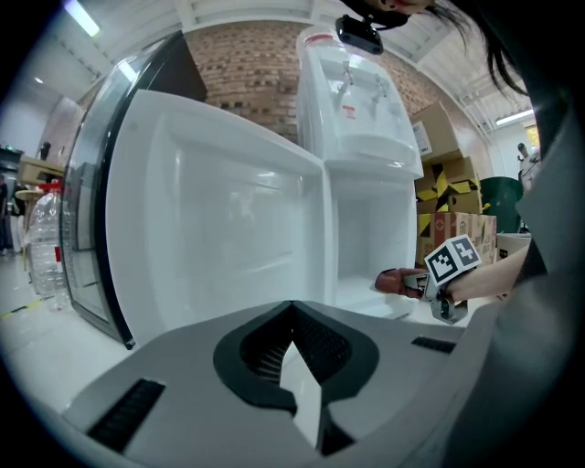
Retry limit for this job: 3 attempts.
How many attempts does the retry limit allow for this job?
The retry limit allows 3 attempts.

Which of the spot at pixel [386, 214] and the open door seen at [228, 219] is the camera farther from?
The spot at pixel [386, 214].

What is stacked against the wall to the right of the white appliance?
Cardboard boxes

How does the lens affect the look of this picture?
It is a wide fisheye view, with curved lines and dark corners.

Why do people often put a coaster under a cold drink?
A coaster keeps moisture from the glass from marking the table.

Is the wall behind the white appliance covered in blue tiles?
No, it's brick

